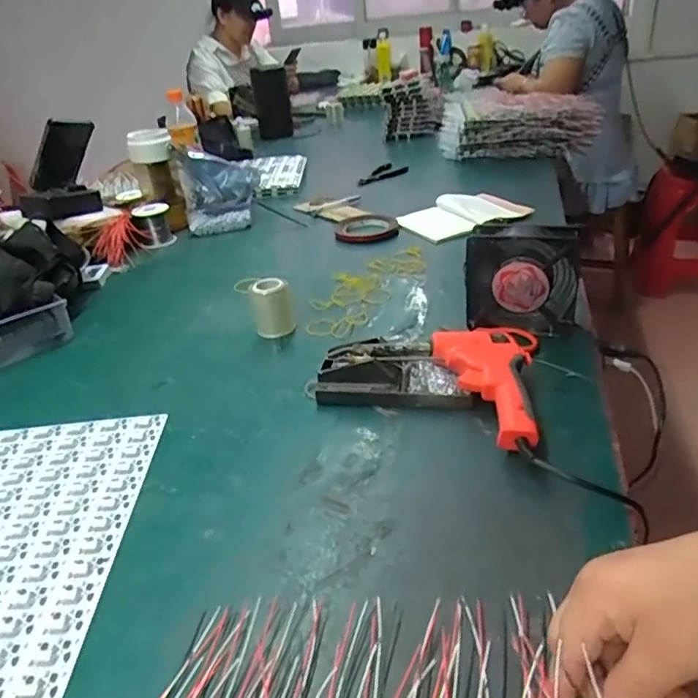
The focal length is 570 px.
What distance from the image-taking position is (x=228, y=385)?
641mm

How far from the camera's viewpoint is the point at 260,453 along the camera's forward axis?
535 millimetres

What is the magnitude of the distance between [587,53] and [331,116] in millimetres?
878

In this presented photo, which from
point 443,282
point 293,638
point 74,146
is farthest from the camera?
point 74,146

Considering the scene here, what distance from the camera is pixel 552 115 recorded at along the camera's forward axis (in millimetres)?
1338

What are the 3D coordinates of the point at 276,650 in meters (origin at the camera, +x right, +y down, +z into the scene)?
(-0.047, 0.194, 0.368)

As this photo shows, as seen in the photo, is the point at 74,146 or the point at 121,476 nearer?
the point at 121,476

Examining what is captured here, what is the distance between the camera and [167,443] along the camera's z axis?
1.857ft

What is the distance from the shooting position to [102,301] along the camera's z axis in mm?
872

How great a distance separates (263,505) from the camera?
1.570 feet

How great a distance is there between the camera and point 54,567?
447mm

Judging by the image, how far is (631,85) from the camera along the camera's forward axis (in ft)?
7.36

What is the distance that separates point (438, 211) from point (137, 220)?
1.826 feet

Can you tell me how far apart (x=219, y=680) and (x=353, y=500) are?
6.57 inches

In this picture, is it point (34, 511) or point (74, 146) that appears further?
point (74, 146)

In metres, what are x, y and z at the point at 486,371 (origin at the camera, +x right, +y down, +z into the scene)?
(0.132, 0.021, 0.550)

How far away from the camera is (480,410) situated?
549 mm

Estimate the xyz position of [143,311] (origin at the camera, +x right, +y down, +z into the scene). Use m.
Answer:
(-0.297, -0.054, 0.828)

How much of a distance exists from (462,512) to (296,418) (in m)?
0.20

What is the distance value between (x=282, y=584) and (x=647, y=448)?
52.2 cm

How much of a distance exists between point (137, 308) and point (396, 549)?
0.57 meters

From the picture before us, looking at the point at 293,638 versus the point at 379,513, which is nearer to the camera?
the point at 293,638

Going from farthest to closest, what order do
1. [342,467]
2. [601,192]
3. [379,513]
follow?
[601,192], [342,467], [379,513]
